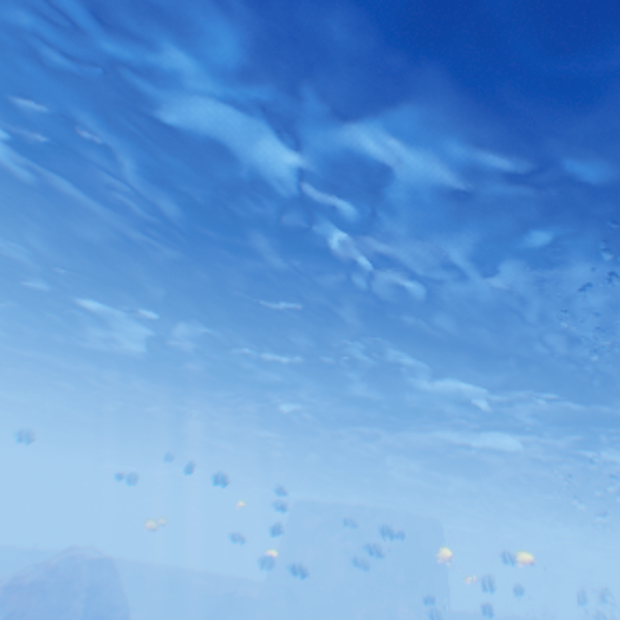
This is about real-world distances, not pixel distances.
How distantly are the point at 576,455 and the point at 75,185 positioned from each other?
73.4 ft

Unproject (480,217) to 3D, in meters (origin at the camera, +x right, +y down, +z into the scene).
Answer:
(3.27, -1.77, 12.49)

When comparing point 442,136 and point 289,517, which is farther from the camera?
point 289,517

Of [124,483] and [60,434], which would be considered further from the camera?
[124,483]

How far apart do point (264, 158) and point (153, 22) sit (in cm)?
325

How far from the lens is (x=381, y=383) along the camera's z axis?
24.4 m

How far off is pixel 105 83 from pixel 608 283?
10331 mm

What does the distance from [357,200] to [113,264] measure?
877 cm

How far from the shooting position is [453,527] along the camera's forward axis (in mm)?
61857

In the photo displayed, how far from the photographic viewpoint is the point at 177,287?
20.0 meters

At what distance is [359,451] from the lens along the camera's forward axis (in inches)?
1456

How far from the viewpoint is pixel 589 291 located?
14.2m

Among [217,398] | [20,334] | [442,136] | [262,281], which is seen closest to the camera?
[442,136]

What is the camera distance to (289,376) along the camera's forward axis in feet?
85.9

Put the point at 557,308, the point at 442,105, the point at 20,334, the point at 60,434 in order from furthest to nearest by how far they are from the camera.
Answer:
the point at 60,434 > the point at 20,334 > the point at 557,308 > the point at 442,105

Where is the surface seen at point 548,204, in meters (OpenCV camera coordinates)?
(4.28, -1.89, 11.49)

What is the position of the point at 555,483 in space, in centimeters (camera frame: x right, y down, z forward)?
(1271, 887, 3435)

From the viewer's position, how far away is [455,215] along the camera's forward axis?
12661 millimetres

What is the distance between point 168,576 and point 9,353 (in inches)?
612

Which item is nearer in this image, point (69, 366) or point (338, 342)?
point (338, 342)

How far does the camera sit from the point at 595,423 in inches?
914

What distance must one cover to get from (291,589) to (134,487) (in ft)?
158

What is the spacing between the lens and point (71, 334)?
27191 mm
